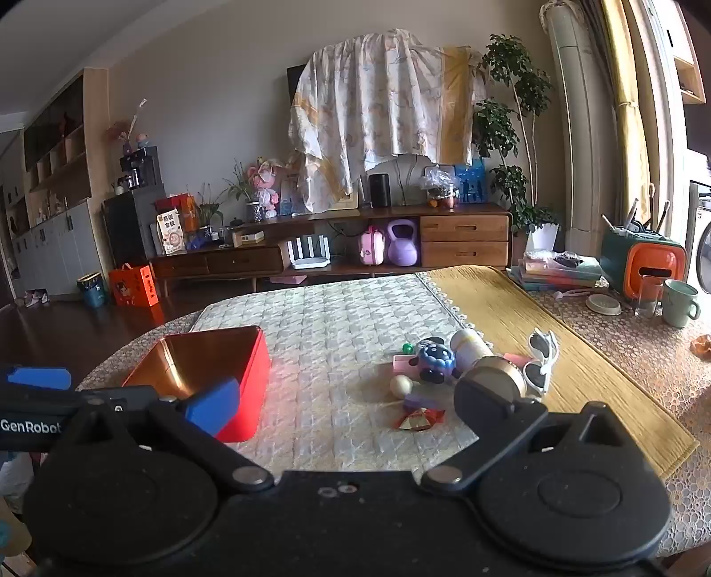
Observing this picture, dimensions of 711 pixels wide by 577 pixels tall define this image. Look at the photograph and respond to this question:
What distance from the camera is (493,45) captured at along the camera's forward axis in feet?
4.08

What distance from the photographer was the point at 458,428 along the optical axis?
0.33 metres

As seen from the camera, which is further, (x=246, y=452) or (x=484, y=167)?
(x=484, y=167)

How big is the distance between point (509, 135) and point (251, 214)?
1.65 metres

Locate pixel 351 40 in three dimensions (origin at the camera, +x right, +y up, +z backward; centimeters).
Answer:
(1.6, 162.2, -157.0)

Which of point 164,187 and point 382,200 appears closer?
point 382,200

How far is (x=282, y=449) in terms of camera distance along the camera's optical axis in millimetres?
333

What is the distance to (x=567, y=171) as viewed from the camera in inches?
58.18

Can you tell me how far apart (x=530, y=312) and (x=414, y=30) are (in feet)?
6.48

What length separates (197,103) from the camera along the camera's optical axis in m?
1.98

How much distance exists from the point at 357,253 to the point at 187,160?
5.027 feet

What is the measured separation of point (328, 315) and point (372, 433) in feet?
1.07

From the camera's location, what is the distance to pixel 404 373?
1.407 ft

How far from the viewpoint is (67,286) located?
2647mm

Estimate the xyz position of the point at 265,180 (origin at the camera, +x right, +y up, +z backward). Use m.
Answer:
(-0.562, 0.823, -2.075)

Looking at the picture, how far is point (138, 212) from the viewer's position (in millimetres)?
2094

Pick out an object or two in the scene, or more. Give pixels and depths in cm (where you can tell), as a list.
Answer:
- quilted cloth (329,320): 62.4 cm
- yellow runner (533,311): 55.8 cm
- red wrapper (420,420): 33.2 cm
- cream canister (476,353)
- green mug (679,304)
- orange-fronted holder (649,266)

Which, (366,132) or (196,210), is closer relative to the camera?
(366,132)
